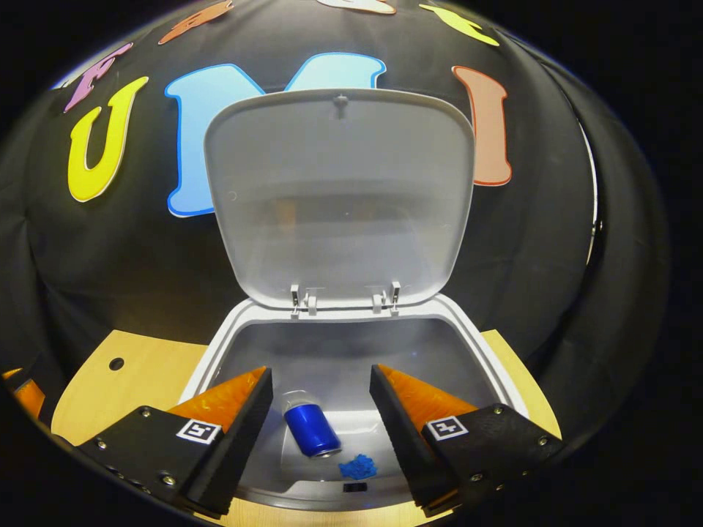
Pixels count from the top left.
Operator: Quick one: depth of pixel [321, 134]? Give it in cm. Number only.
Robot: 12.9
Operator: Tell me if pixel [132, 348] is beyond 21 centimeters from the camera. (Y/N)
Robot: Y
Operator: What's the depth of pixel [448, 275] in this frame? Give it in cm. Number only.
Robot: 20.1
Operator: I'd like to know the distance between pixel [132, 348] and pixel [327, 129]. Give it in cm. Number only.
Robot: 71.6
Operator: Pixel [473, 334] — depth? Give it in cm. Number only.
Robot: 16.1
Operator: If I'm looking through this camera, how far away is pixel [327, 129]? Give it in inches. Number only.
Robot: 5.0
